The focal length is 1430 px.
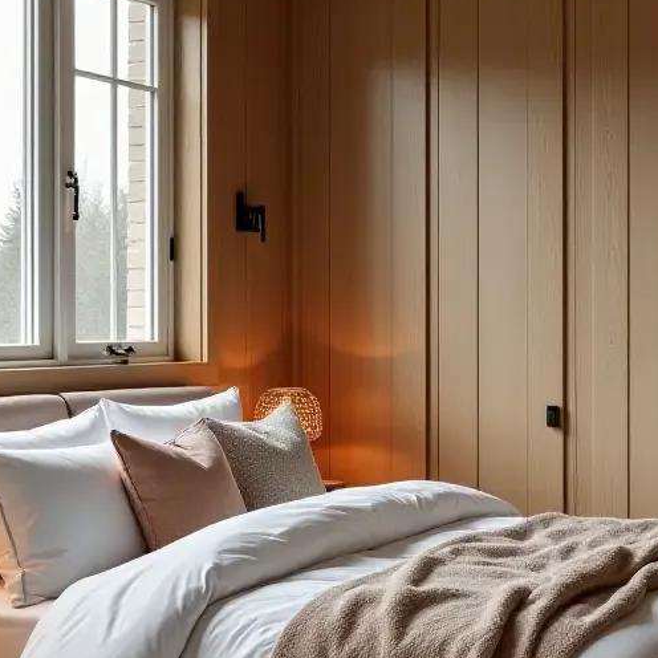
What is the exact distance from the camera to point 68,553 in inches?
134

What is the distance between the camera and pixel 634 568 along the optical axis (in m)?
3.02

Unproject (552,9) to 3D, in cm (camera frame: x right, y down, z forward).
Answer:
(78, -111, 498)

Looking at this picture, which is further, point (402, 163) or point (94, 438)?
point (402, 163)

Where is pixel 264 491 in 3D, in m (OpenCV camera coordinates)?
(-0.17, 0.44, 3.86)

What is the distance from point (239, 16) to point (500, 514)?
218 cm

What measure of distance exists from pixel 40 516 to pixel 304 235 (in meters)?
2.32

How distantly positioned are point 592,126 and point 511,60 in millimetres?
397

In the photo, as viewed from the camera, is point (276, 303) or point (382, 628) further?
point (276, 303)

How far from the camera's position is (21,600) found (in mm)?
3345

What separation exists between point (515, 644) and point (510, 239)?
2.64 m

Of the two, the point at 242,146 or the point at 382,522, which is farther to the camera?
the point at 242,146

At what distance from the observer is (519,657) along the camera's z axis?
2557 millimetres

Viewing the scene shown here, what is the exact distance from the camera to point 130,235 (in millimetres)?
4844

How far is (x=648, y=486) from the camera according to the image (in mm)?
4798

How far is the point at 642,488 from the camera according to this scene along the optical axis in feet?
15.8

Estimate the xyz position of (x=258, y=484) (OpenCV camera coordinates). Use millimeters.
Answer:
(-191, 420, 3856)

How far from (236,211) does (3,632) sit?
2.25 meters

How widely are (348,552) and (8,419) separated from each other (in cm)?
109

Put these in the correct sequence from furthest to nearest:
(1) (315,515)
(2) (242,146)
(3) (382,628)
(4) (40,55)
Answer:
(2) (242,146) > (4) (40,55) > (1) (315,515) > (3) (382,628)

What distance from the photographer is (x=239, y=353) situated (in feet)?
17.1

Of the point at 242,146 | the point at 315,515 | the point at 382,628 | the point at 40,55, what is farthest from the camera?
the point at 242,146

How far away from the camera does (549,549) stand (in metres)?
3.26
